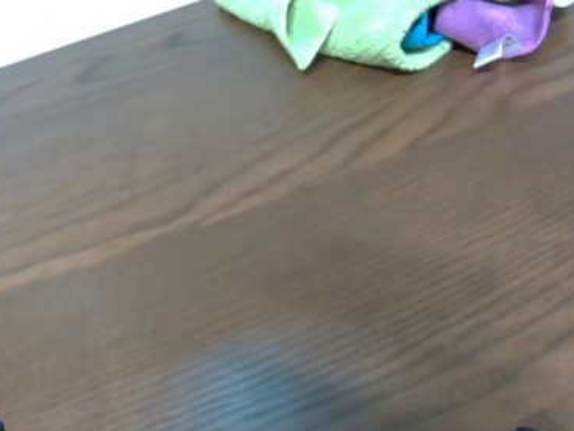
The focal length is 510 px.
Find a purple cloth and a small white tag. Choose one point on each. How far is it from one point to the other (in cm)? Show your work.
Purple cloth: pixel (476, 22), depth ≈ 36.2 cm
Small white tag: pixel (507, 44), depth ≈ 35.5 cm
Difference in the image plane ≈ 2.7 cm
Depth difference = 36.2 - 35.5 = 0.7 cm
Distance = sqrt(difference in the image plane^2 + depth difference^2) = sqrt(2.7^2 + 0.7^2) = 2.8 cm
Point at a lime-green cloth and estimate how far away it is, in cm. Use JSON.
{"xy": [351, 30], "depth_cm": 38.3}
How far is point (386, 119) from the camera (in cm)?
35.2
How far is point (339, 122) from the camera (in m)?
0.36
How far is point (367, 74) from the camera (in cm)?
39.3
